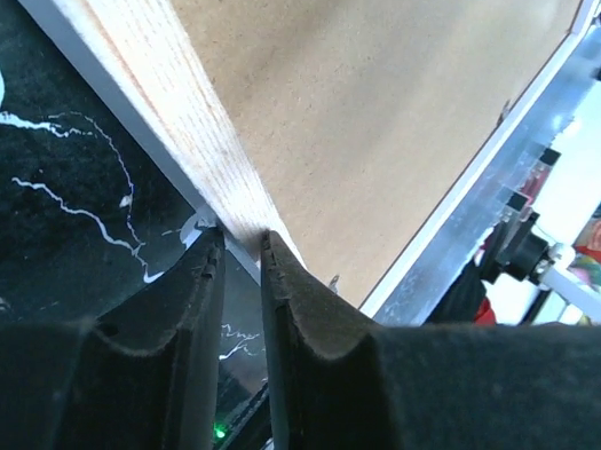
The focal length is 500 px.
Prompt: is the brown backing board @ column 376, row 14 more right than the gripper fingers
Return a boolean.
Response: true

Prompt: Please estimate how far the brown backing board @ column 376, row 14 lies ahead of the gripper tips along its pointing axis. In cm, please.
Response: 6.2 centimetres

